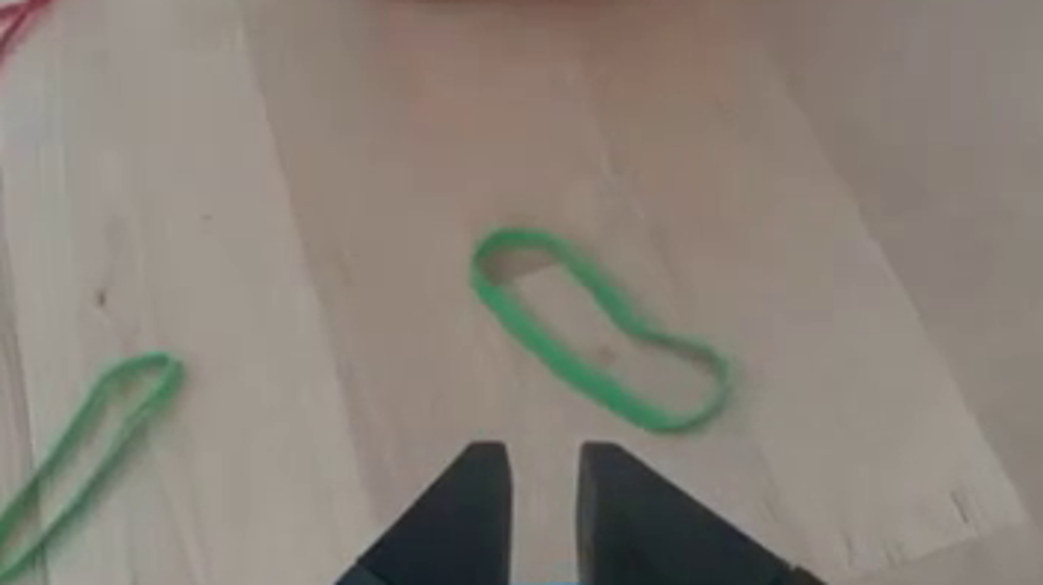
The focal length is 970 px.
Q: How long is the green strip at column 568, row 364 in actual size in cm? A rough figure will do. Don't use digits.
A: eight centimetres
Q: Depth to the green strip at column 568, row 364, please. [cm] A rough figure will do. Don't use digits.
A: twenty-four centimetres
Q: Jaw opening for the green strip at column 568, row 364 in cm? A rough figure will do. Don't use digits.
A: three centimetres
